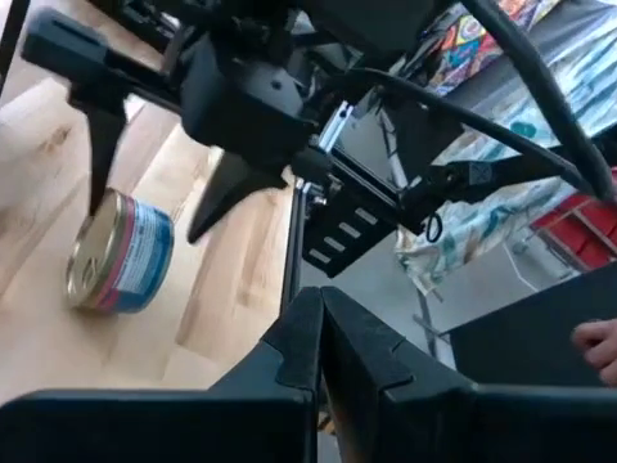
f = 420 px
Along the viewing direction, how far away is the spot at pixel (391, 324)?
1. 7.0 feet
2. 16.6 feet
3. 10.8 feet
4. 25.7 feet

1.

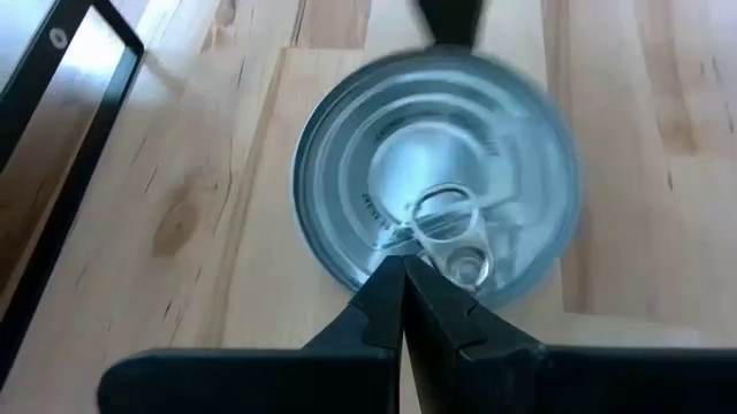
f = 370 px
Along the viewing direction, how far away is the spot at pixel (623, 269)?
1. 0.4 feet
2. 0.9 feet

1.

